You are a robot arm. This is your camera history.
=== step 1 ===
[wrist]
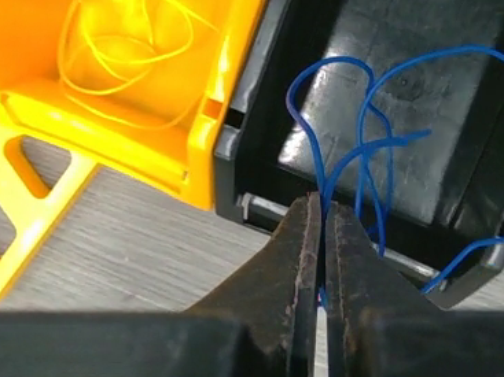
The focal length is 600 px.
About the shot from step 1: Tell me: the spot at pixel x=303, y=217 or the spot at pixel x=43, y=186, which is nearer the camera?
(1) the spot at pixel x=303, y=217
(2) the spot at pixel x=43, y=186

1

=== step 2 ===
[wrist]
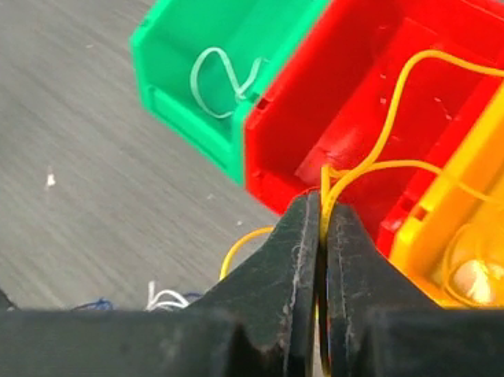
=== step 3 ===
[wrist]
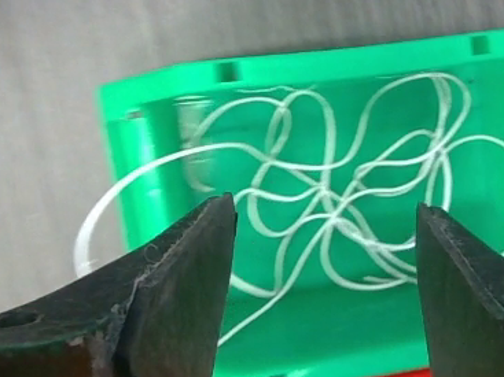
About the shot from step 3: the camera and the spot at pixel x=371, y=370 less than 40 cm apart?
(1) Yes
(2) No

1

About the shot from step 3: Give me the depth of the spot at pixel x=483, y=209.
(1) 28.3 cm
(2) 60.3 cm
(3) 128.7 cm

1

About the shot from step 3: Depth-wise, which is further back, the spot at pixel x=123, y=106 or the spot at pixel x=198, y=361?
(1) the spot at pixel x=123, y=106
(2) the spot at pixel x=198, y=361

1

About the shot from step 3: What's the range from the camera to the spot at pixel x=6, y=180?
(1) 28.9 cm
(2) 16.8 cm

1

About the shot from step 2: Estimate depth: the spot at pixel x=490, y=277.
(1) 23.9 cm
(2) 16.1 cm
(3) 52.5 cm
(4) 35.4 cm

4

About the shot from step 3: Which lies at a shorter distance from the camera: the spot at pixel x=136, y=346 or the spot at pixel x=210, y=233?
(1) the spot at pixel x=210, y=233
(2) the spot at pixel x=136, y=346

2

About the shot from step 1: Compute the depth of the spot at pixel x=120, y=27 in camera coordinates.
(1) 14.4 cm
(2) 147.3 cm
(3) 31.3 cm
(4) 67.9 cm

3

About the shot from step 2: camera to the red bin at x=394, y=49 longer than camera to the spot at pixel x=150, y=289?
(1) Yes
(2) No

2

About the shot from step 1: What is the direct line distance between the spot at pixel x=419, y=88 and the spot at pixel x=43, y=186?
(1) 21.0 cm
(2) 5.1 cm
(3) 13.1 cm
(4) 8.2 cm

1

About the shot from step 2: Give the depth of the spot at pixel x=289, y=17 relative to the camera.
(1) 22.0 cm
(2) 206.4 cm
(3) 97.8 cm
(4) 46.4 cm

4

